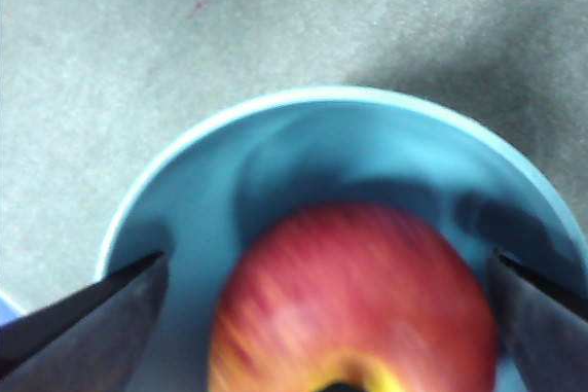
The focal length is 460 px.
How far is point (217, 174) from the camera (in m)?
0.13
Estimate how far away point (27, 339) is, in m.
0.08
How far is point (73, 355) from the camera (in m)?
0.09
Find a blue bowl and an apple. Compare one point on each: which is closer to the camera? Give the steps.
Blue bowl: pixel (280, 152), depth ≈ 13.8 cm
Apple: pixel (353, 294), depth ≈ 9.1 cm
Compare the depths: 9.1 < 13.8
Closer to the camera: apple
